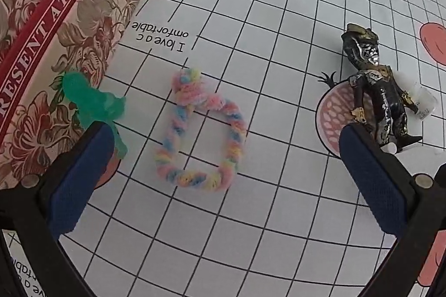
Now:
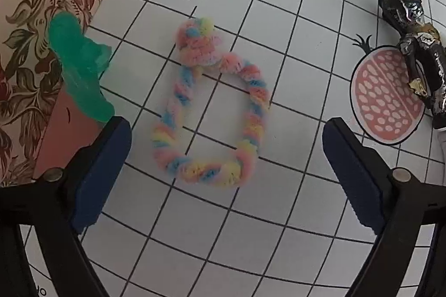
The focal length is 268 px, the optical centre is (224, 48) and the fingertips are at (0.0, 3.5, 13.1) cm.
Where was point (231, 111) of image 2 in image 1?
[216, 138]
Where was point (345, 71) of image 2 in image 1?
[311, 103]
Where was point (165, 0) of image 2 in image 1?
[162, 53]
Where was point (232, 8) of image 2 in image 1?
[216, 58]
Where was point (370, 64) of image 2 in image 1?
[334, 96]
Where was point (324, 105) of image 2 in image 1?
[292, 132]
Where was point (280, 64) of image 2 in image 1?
[255, 101]
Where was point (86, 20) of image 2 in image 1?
[103, 69]
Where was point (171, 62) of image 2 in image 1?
[169, 103]
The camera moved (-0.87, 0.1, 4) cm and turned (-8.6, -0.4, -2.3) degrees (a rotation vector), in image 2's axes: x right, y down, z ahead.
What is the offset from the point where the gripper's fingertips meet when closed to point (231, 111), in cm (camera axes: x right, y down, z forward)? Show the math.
In image 1: (216, 138)
Lens distortion: too large to triangulate
Estimated depth ≈ 13.1 cm
Right of the camera = (x - centre x) * depth / focal length = (231 - 224) * 13.1 / 268 = 0.3 cm
Down from the camera = (y - centre y) * depth / focal length = (111 - 48) * 13.1 / 268 = 3.1 cm
From the fingertips = (right, down, depth) - fingertips = (0.3, 3.1, 13.1) - (0.0, 3.5, 13.1) = (0.3, -0.4, 0.0) cm
Is that point where the fingertips would close? yes
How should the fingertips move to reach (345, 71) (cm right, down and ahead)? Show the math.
In image 1: (311, 103)
Lens distortion: too large to triangulate
Estimated depth ≈ 14.7 cm
Right of the camera ≈ 7.1 cm
Down from the camera ≈ 1.4 cm
From the fingertips = (right, down, depth) - fingertips = (7.1, 1.4, 14.7) - (0.0, 3.5, 13.1) = (7.1, -2.1, 1.6) cm
Is that point where the fingertips would close? no
